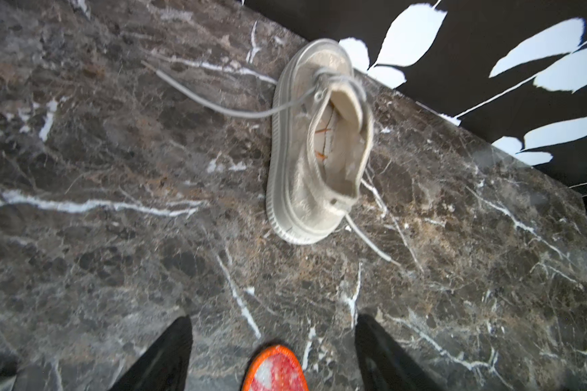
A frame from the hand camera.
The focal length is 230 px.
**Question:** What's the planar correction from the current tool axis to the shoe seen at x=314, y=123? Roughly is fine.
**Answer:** Move the gripper 4 cm to the right and 5 cm up.

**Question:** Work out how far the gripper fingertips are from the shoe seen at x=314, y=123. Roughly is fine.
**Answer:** 16 cm in a straight line.

